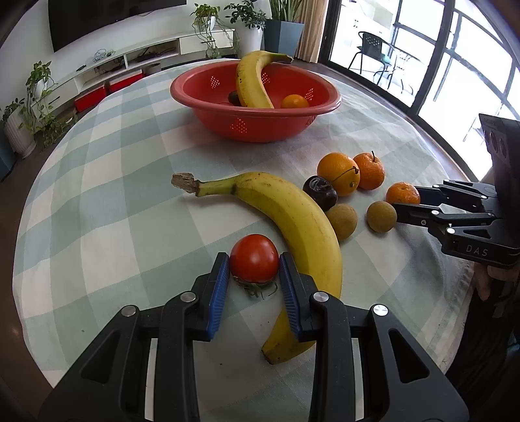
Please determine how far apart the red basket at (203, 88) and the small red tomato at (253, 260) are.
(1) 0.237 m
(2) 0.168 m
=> (1) 0.237 m
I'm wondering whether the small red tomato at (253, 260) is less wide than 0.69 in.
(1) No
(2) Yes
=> (1) No
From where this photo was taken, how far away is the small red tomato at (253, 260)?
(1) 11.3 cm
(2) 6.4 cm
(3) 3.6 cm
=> (1) 11.3 cm
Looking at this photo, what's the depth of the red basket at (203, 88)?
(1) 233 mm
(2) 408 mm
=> (1) 233 mm
